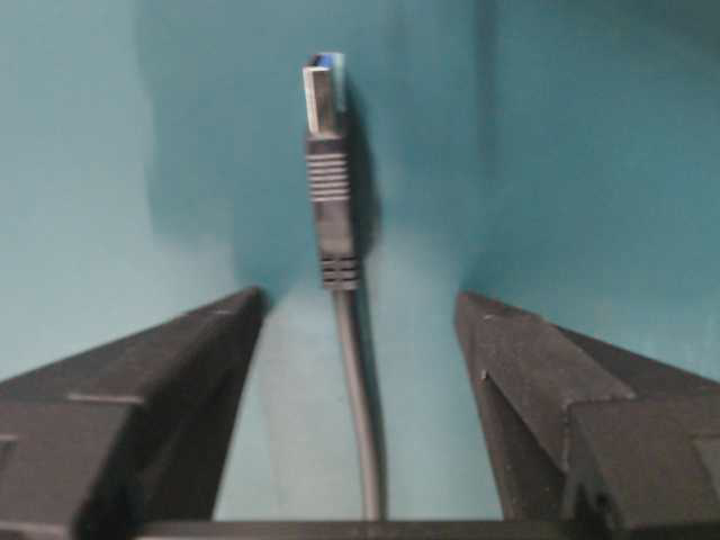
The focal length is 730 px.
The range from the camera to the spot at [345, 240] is 15.7 centimetres.
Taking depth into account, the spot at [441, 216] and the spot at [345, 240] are 2.3 centimetres apart.
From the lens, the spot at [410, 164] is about 15.8 centimetres away.
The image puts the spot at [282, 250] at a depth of 16.9 centimetres.
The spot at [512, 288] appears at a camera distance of 16.9 centimetres.
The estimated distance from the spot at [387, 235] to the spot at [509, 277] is 3.0 centimetres.
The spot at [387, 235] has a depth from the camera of 16.6 centimetres.
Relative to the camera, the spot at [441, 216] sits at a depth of 16.3 centimetres.
